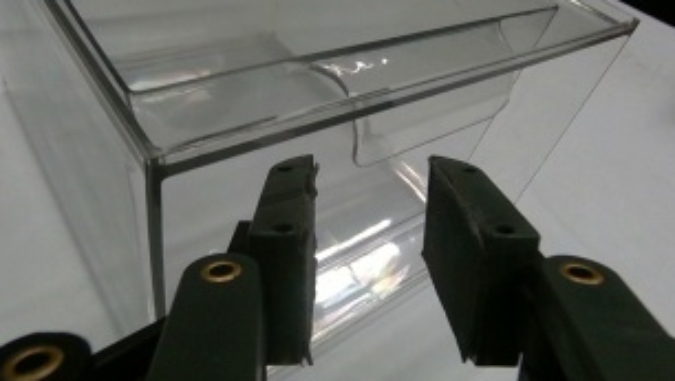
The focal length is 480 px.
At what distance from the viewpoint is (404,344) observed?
0.605 feet

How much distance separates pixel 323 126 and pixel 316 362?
0.12 meters

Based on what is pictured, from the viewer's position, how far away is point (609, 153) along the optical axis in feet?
1.02

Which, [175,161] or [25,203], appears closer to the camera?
[175,161]

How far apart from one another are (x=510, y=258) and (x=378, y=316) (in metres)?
0.12

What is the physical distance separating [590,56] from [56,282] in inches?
7.79

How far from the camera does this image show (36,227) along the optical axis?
182 mm

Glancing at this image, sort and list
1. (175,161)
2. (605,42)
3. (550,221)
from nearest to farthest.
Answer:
(175,161) < (605,42) < (550,221)

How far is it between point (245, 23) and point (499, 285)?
270 mm

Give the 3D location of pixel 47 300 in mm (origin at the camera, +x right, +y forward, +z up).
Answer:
(-101, 164, -38)

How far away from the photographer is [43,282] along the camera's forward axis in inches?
6.63

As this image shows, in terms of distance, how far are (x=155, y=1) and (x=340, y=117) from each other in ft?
0.77

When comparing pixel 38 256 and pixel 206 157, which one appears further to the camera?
pixel 38 256

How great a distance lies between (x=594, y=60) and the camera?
0.15 m

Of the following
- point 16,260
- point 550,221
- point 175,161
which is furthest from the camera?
point 550,221

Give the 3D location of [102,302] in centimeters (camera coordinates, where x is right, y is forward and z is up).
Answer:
(-8.3, 16.8, -4.0)

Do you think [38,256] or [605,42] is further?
[38,256]

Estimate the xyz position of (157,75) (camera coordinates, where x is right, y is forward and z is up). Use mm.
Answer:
(-103, 269, 66)

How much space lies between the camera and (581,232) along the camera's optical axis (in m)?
0.25

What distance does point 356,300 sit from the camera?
0.635ft

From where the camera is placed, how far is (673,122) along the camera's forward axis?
36.1 cm

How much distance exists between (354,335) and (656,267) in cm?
16.8

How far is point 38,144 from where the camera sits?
19.4 centimetres
